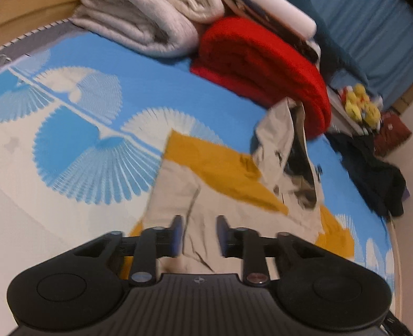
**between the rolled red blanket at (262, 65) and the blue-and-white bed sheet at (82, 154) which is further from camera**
The rolled red blanket.

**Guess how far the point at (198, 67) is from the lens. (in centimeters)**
62.4 centimeters.

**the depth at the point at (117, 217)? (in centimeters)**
26.2 centimeters.

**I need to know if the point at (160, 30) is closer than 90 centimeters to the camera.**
Yes.

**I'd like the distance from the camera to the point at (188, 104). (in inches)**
19.8 inches.

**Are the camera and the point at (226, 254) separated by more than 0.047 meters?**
Yes.

